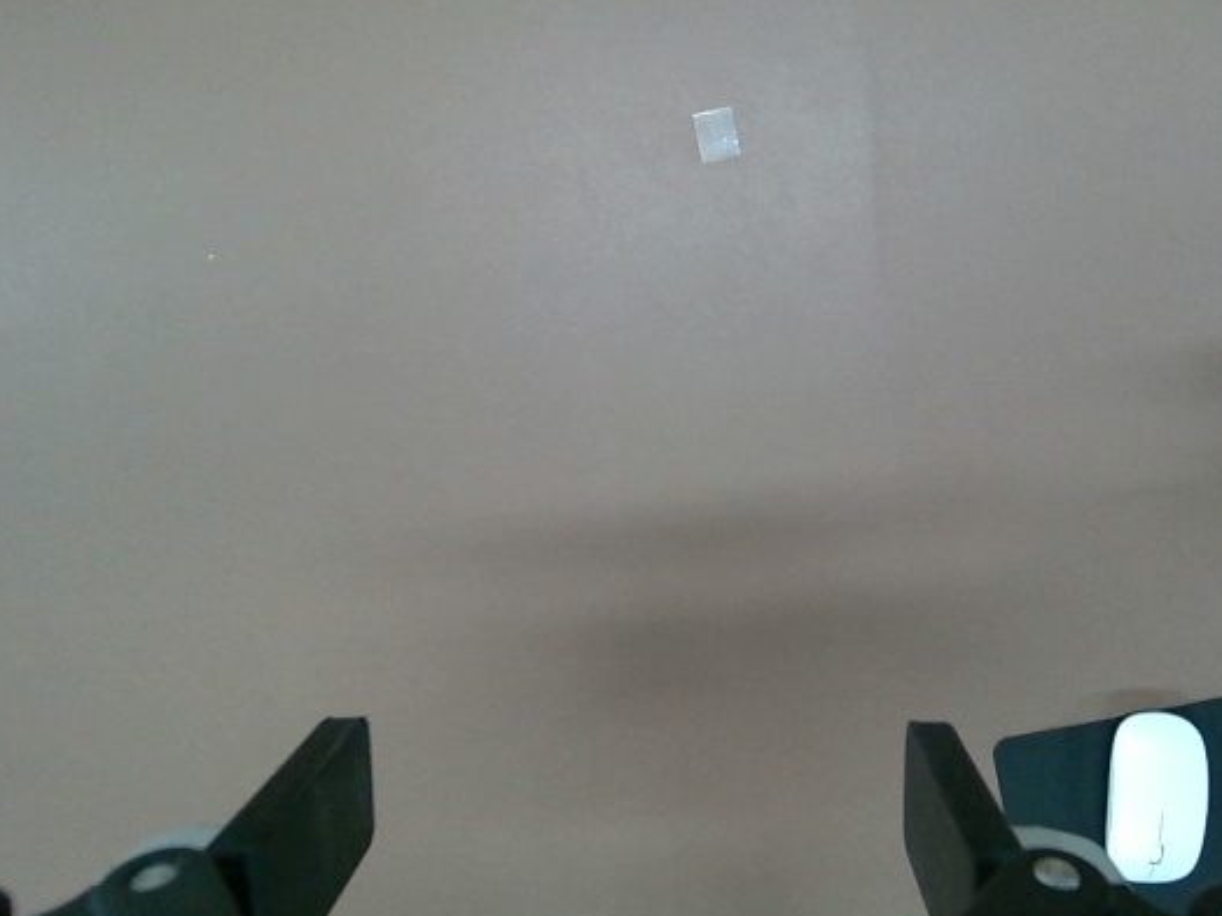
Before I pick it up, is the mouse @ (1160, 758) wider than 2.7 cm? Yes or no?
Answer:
yes
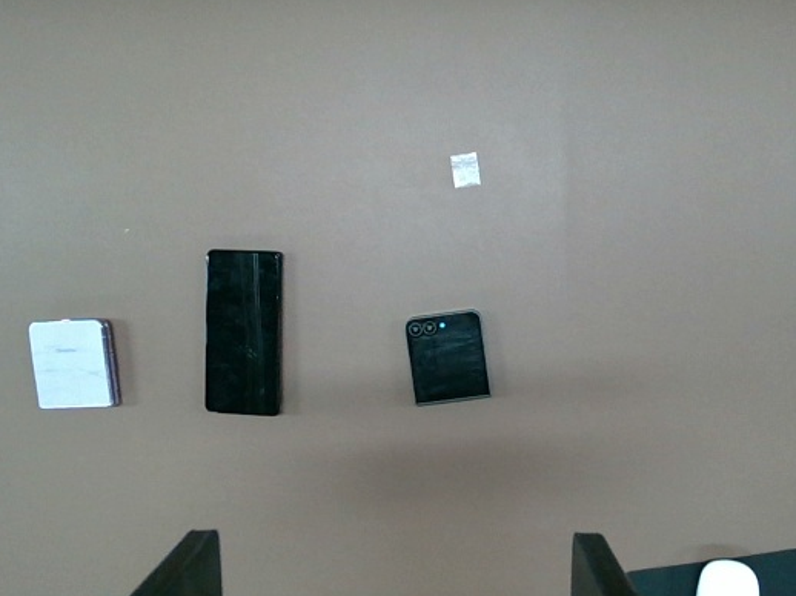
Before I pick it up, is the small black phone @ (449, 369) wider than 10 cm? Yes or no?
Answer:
no
